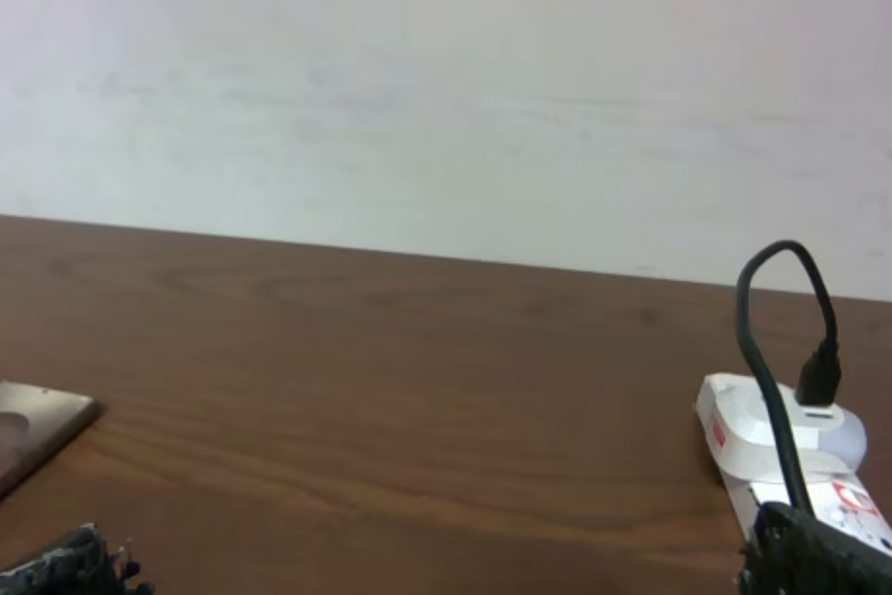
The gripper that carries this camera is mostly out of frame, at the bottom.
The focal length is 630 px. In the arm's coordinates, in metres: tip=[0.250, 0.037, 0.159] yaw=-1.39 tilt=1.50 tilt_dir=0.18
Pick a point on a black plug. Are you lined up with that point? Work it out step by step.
Black plug: pixel (821, 369)
Spot straight below the gripper: below the picture
Offset right in the picture ≈ 0.215 m
Offset up in the picture ≈ 0.216 m
Picture right, in the arm's axes = (cos(yaw), sin(yaw)) = (cos(-1.39), sin(-1.39)) = (0.180, -0.984)
Picture up, in the arm's axes = (-sin(yaw), cos(yaw)) = (0.984, 0.180)
Move = offset right × picture right + offset up × picture up = 0.215 × (0.180, -0.984) + 0.216 × (0.984, 0.180) = (0.251, -0.173) m
New position = tip + move = (0.250, 0.037) + (0.251, -0.173) = (0.501, -0.136) m
Length of the move = √(0.251² + (-0.173)²) = 0.305 m
Lined up (within 0.02 m)? 0.305 ≥ 0.02, so no
